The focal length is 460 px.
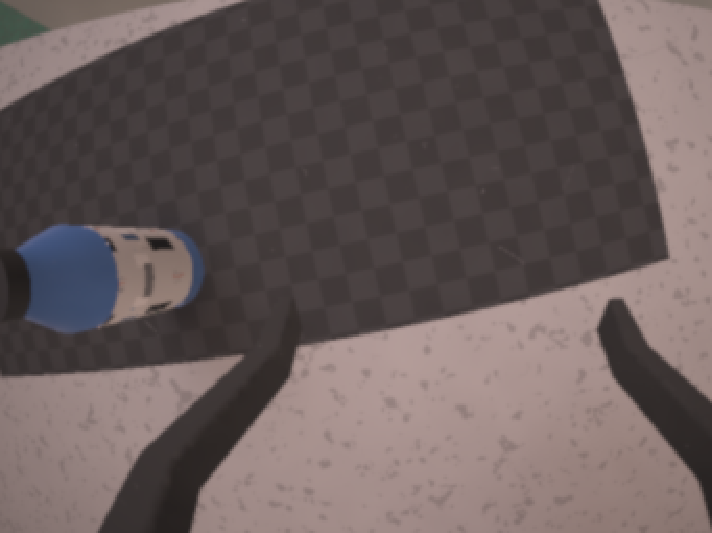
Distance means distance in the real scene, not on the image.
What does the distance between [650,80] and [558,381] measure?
20.5 centimetres

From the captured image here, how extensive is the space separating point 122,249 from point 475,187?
0.197m

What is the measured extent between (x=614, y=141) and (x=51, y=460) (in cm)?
51.2

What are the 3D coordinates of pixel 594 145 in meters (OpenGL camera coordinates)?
(0.145, 0.072, -0.244)

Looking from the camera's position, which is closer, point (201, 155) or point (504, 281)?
point (504, 281)

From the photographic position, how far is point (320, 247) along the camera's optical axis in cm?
27.4

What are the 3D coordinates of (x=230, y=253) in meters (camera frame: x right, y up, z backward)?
(-0.080, 0.007, -0.283)

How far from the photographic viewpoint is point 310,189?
27.3 cm

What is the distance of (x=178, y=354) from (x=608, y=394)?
283 millimetres

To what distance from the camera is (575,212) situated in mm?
249

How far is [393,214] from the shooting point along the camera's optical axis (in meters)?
0.266

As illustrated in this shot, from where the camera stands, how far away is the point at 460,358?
0.265 meters

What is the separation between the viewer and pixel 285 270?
0.278m

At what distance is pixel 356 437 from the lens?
279 mm

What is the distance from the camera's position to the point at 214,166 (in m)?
0.282
